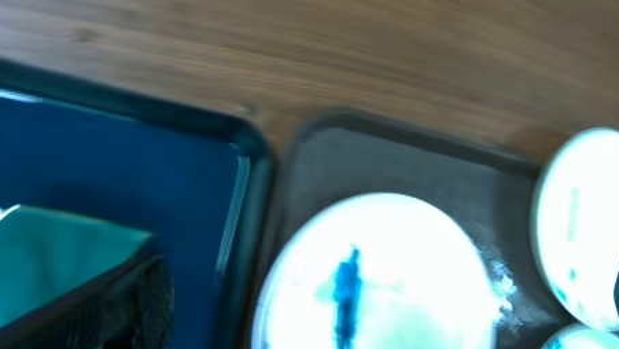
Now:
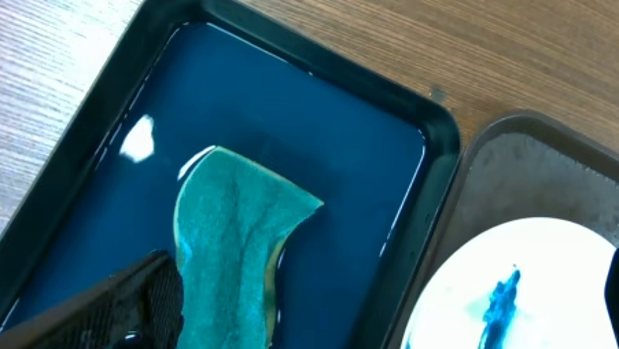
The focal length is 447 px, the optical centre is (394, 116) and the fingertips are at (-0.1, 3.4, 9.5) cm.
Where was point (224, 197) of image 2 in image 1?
[31, 255]
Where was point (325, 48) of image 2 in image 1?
[117, 89]
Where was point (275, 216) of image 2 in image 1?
[94, 259]
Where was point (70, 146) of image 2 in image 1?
out of view
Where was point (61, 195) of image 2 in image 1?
out of view
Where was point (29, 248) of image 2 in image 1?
out of view
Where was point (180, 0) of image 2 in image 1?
out of view
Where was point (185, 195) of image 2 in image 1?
out of view
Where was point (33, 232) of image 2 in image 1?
out of view
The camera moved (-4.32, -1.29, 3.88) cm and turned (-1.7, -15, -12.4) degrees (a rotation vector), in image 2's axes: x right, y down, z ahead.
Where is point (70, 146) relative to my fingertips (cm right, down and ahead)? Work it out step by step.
Same point in image 1: out of view, so can't triangulate
Depth by eye ≈ 21.2 cm
Right of the camera ≈ -15.6 cm
Down from the camera ≈ 1.4 cm
Offset = (right, down, depth) − fingertips = (-15.6, 1.4, 21.2) − (-0.1, 3.4, 9.5) = (-15.5, -2.0, 11.7) cm
Would closing now pinch that exact spot? no
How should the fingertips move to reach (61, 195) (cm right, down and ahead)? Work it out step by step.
Same point in image 1: out of view, so can't triangulate
Depth by eye ≈ 22.1 cm
Right of the camera ≈ -16.7 cm
Down from the camera ≈ 3.9 cm
Offset = (right, down, depth) − fingertips = (-16.7, 3.9, 22.1) − (-0.1, 3.4, 9.5) = (-16.6, 0.5, 12.6) cm
Would closing now pinch that exact spot? no
